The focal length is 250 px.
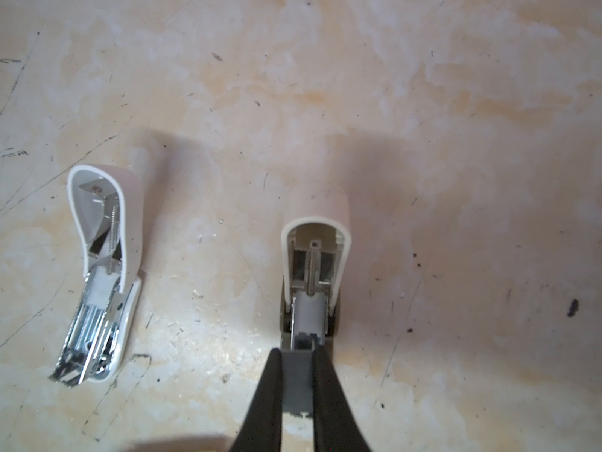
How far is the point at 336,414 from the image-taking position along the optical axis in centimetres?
6.5

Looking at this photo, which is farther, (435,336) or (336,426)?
(435,336)

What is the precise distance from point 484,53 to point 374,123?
0.067m

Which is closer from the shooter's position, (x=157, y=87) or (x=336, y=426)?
(x=336, y=426)

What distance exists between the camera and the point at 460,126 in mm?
136

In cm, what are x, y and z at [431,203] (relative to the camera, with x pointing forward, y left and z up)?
(13.7, -7.0, 1.1)

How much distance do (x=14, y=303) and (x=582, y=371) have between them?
1.033 feet

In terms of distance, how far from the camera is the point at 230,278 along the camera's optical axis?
140 millimetres

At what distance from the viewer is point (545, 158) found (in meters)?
0.135

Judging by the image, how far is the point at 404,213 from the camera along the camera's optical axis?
0.137 meters

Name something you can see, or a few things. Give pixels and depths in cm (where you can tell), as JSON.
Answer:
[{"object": "white stapler", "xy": [103, 234], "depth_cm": 12.2}, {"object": "beige stapler", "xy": [314, 251]}]

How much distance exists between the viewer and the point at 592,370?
5.33 inches

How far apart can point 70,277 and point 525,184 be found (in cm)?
25.6

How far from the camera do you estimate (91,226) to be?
12.0cm

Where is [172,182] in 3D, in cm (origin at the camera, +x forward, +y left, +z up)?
(14.1, 7.3, 2.3)

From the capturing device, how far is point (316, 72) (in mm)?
138

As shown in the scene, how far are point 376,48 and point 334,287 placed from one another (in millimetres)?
122
